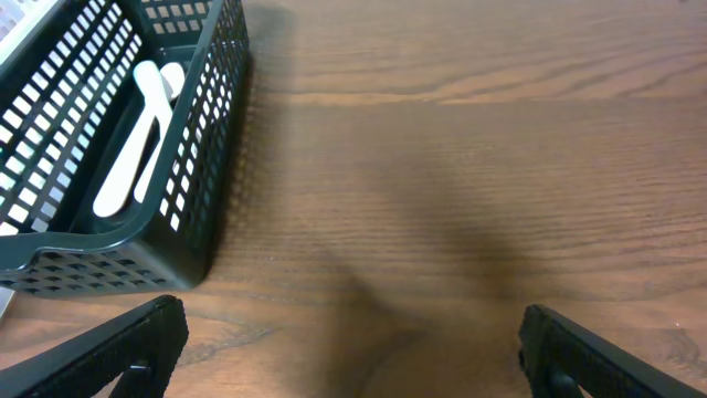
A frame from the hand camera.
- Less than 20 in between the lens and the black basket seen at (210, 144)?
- yes
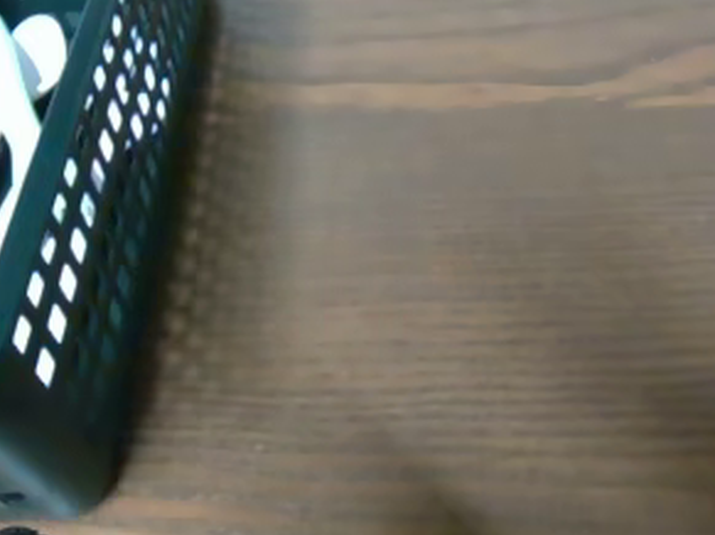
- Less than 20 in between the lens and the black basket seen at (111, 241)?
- yes
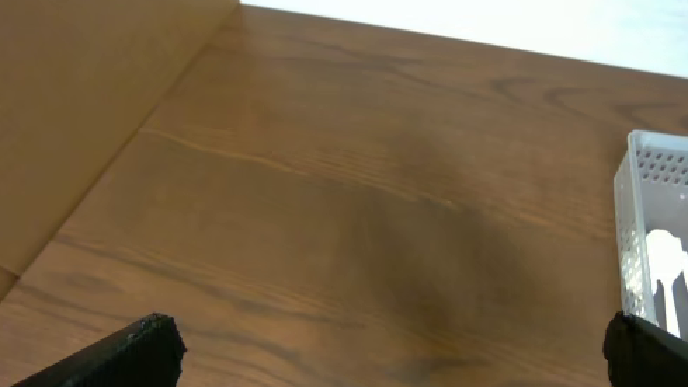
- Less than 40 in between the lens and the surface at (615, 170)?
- yes
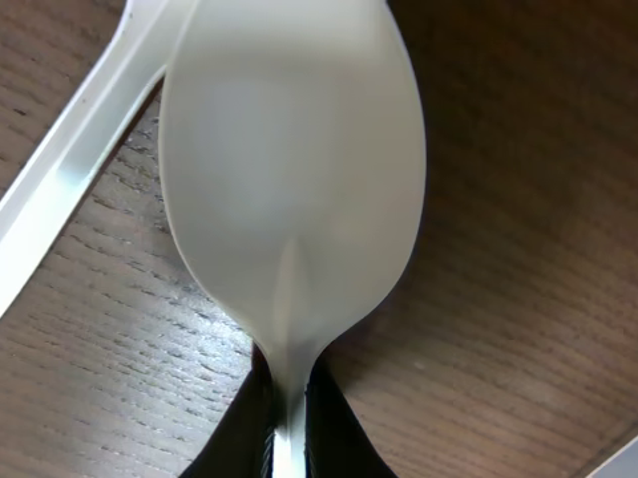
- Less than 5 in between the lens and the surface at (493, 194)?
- yes
